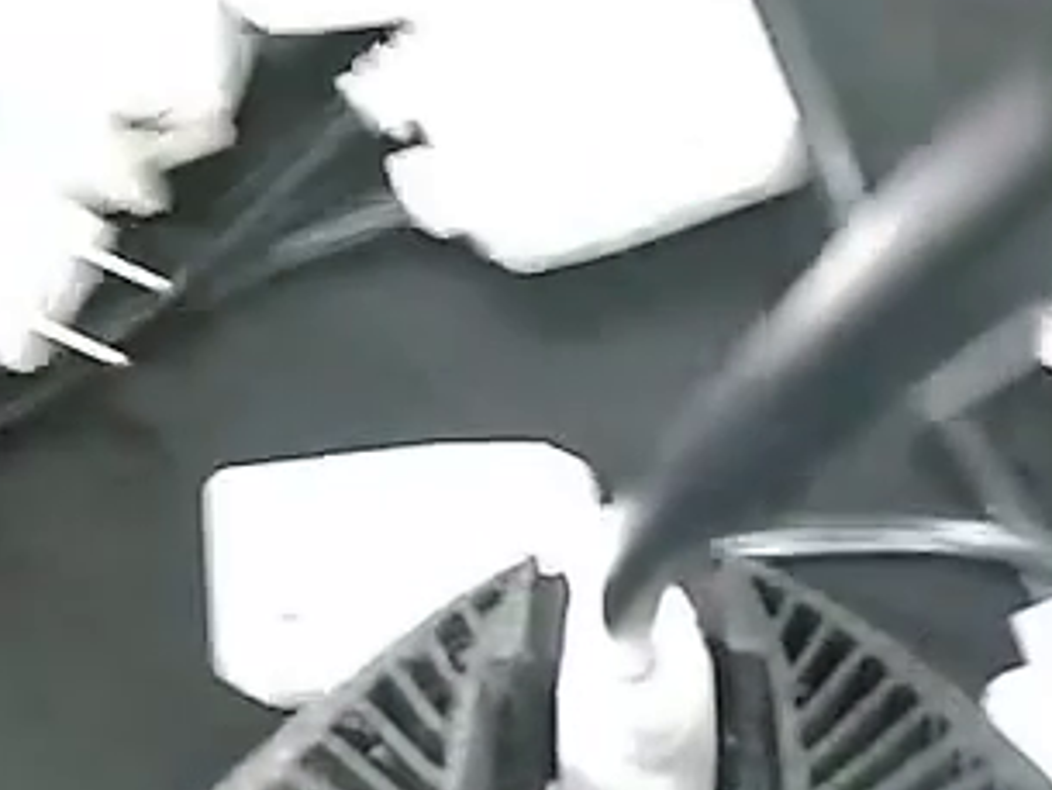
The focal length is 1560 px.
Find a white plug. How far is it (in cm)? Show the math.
Position in the image: (608, 112)
Edges: (390, 185), (770, 48)
Size in pixels = sqrt((770 - 390)^2 + (185 - 48)^2) = 404 px
True size ≈ 6.2 cm
Depth = focal length * true size / size in pixels = 1560 * 6.2 / 404 = 23.9 cm
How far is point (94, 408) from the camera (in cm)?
23.5
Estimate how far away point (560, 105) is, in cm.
23.0
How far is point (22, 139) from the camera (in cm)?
23.2
